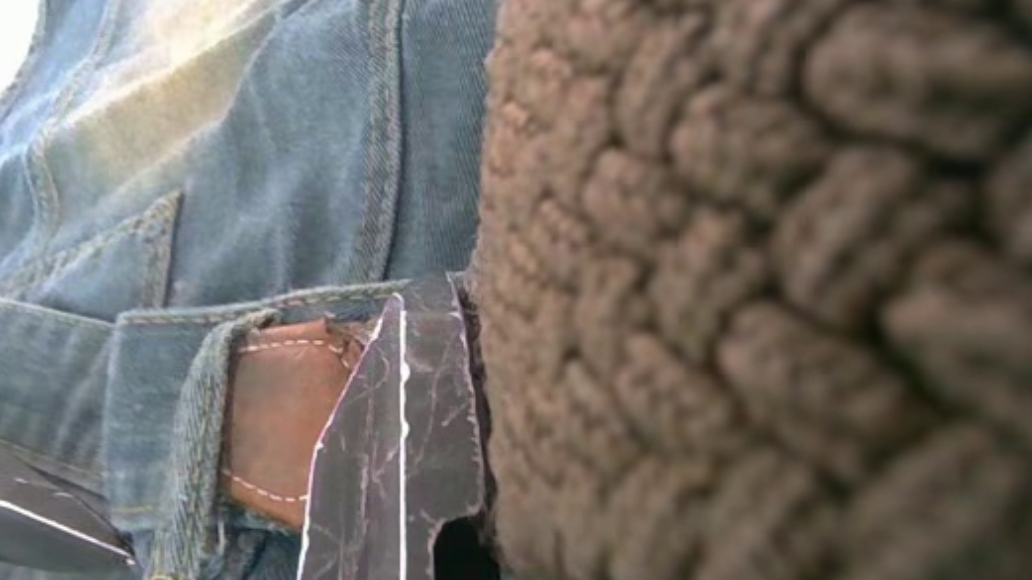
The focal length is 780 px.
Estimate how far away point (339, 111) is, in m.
0.16
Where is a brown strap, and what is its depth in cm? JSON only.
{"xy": [290, 375], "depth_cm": 11.9}
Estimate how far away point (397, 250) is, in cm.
13.9
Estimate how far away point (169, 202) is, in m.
0.20
